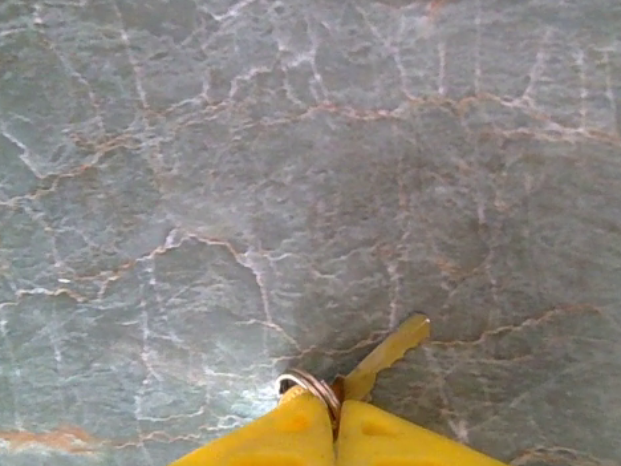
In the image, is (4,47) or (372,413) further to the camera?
(4,47)

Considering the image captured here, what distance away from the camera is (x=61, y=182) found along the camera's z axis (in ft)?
0.344

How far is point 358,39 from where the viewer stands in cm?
8.7

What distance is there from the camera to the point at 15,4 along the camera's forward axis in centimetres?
10.3

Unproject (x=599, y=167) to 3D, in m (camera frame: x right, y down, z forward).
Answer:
(0.046, -0.010, 0.080)

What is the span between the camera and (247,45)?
92 mm

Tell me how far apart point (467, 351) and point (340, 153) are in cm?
4.1

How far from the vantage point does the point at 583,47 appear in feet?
0.257

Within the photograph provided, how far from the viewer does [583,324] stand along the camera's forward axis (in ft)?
0.272

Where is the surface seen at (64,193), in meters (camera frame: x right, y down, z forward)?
(-0.048, -0.008, 0.105)

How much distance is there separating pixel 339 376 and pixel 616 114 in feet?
0.210

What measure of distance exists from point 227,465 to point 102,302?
50 millimetres

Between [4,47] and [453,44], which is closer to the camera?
[453,44]

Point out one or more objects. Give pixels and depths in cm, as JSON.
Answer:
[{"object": "key", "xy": [388, 345], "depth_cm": 9.1}]

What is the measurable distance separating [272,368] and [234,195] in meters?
0.033

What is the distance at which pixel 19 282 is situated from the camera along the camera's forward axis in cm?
11.0

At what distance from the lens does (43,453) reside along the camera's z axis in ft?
0.372
